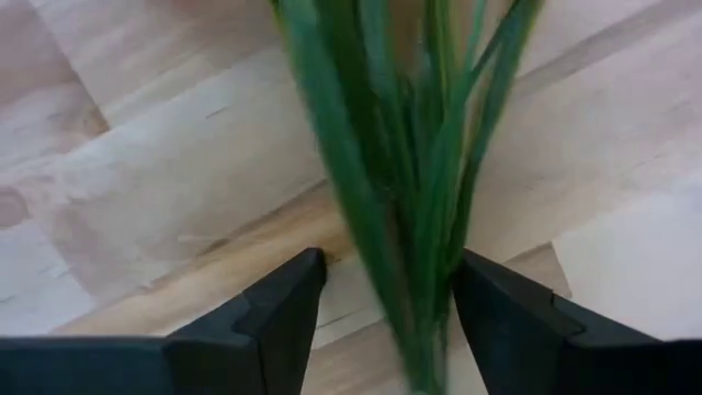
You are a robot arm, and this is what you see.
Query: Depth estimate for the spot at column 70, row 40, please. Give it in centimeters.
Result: 9
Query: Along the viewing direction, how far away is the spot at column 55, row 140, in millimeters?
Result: 97
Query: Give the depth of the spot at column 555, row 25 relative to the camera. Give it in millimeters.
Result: 95
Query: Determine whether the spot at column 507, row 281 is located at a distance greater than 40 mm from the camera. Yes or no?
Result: Yes.
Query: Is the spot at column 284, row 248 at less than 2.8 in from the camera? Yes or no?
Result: No.
